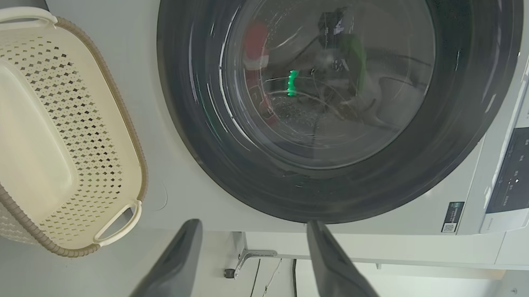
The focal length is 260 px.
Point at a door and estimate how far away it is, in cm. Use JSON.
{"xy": [464, 129], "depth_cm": 32.4}
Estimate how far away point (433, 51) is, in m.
0.341
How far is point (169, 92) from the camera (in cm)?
38.5
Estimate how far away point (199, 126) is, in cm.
40.7
